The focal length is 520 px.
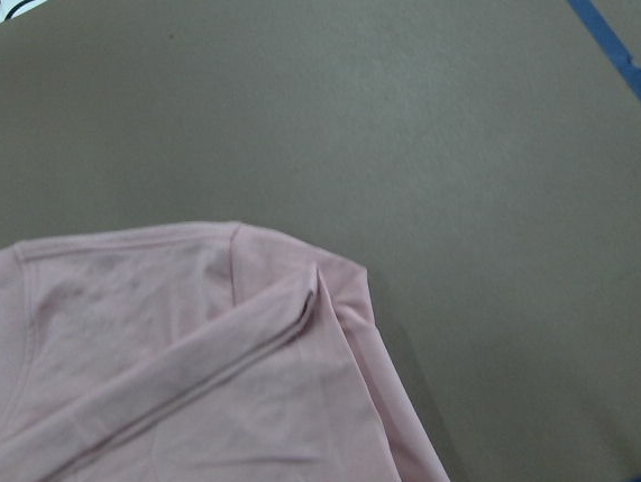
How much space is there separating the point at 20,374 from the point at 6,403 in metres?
0.016

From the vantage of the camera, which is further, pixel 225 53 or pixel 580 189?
pixel 225 53

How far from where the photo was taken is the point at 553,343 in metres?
0.231

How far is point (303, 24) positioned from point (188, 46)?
0.074 m

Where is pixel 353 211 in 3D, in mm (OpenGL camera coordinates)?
(17, 15, -268)

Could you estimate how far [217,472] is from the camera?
0.246 metres

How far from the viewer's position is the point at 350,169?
0.275 m

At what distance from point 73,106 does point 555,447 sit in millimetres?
325

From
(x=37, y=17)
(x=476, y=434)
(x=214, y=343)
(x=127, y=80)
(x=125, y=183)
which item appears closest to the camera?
(x=476, y=434)

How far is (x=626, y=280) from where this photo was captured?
0.757 feet

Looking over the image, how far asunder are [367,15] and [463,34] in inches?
2.22

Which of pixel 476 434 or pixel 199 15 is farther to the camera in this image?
pixel 199 15

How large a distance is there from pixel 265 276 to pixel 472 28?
176 millimetres

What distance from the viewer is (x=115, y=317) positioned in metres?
0.279

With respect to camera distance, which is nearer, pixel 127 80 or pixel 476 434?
pixel 476 434

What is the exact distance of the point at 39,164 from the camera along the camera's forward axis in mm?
319

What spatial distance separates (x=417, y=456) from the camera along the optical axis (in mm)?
229

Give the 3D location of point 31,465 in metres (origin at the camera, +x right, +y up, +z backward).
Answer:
(-0.146, -0.114, -0.267)

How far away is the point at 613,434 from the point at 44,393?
274mm

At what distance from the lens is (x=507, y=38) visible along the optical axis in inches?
10.86

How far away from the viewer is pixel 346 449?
0.775 feet

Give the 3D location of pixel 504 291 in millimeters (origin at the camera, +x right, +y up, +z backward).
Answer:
(86, -24, -241)

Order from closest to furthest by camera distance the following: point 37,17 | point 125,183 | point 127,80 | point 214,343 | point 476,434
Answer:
point 476,434, point 214,343, point 125,183, point 127,80, point 37,17
